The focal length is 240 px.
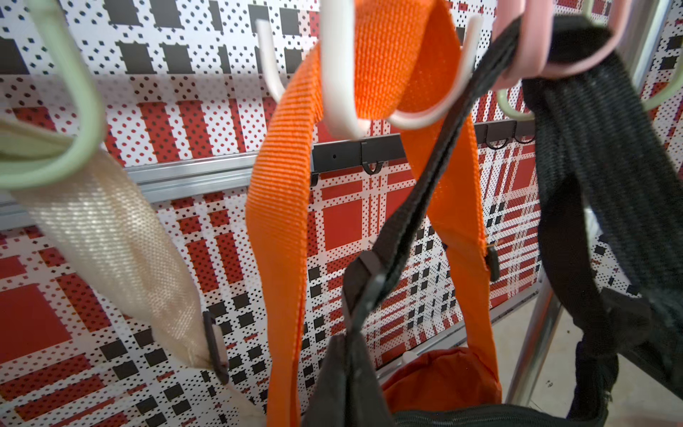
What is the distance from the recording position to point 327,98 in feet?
0.220

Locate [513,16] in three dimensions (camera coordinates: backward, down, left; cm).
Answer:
(-7.6, -5.7, -5.3)

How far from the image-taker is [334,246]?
388 mm

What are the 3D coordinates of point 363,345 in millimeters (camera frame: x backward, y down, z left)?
(-84, 44, -6)

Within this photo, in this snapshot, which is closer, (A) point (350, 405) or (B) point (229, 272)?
(A) point (350, 405)

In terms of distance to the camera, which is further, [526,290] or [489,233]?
[526,290]

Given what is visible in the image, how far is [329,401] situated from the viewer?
0.062 metres

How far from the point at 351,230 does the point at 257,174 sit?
31.6 cm

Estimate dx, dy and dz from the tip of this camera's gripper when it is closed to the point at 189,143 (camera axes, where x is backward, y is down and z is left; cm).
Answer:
(-15.1, -11.6, 16.1)

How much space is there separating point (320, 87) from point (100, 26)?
0.253 metres

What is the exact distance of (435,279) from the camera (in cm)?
56.4

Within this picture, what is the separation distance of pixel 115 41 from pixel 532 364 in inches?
19.75

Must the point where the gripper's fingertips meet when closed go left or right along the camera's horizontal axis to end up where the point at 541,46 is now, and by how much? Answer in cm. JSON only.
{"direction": "right", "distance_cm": 5.9}

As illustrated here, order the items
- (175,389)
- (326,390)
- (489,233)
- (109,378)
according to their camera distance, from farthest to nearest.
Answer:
(489,233) > (175,389) > (109,378) > (326,390)

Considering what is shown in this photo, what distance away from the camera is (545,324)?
0.812ft

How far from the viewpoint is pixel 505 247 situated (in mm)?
648

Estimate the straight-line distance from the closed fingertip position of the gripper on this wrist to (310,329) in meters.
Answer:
0.367

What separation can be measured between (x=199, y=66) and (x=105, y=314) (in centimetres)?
27.0

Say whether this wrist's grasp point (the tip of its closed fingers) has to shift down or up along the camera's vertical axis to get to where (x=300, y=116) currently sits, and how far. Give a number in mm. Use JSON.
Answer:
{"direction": "up", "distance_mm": 76}

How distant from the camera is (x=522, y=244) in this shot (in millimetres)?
676

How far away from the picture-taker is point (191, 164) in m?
0.231

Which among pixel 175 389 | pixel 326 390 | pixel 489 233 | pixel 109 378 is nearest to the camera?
pixel 326 390

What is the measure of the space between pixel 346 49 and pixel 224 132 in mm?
240

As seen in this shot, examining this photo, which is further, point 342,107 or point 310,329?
point 310,329

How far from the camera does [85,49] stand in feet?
0.635

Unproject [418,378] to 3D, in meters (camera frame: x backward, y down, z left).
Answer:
(-0.278, 0.182, -0.085)

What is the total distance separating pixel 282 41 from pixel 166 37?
105 mm
